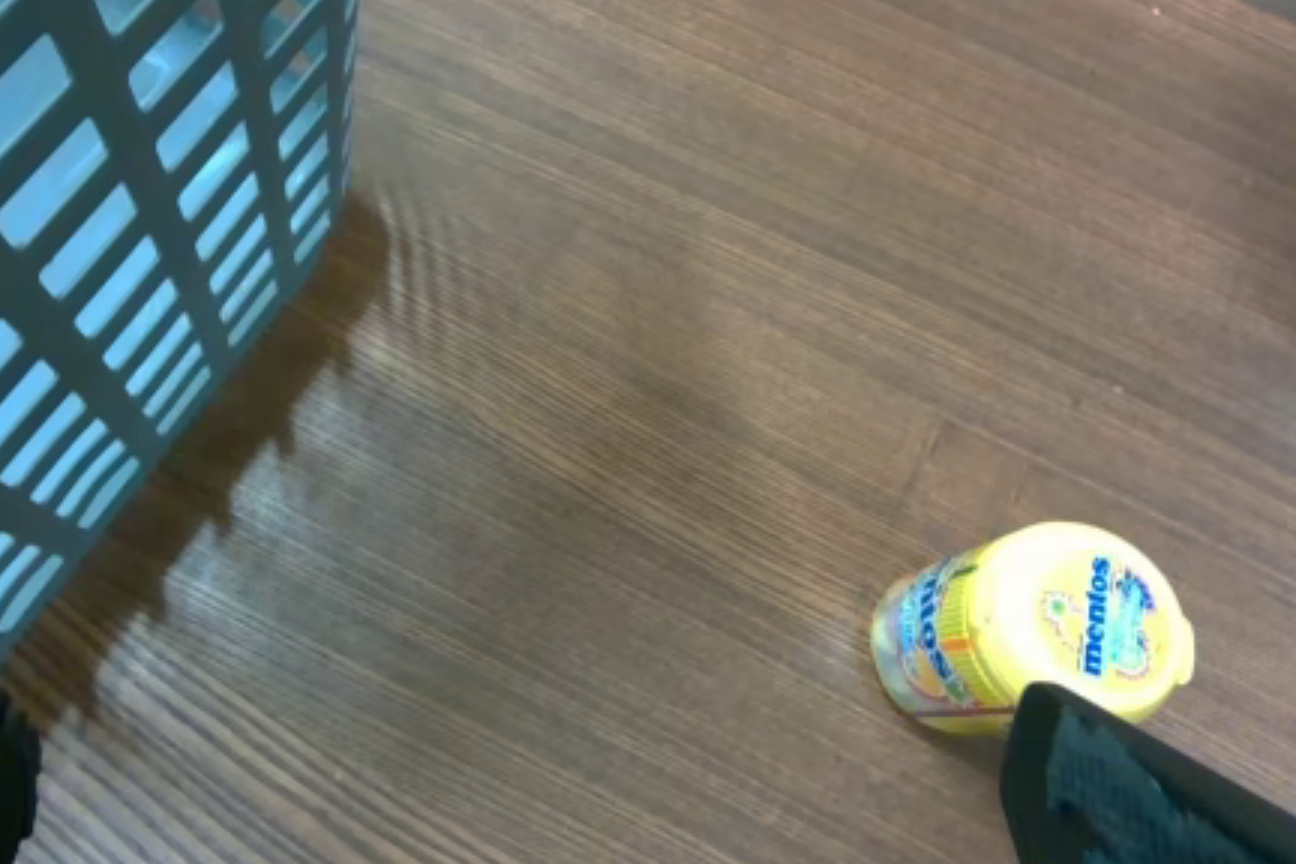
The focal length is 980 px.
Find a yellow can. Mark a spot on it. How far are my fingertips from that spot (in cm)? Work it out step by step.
Where the fingertips would meet: pixel (510, 739), depth ≈ 9.5 cm
Yellow can: pixel (1042, 607), depth ≈ 26.1 cm
Ahead = object depth - fingertip depth = 26.1 - 9.5 = 16.6 cm
Right of the fingertips ≈ 14.2 cm
Down from the fingertips ≈ 2.4 cm
Straight-line distance = √(ahead² + right² + down²) = √(16.6² + 14.2² + 2.4²) = 22.0 cm
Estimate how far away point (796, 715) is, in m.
0.338
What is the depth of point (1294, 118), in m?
0.447
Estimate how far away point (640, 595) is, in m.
0.348
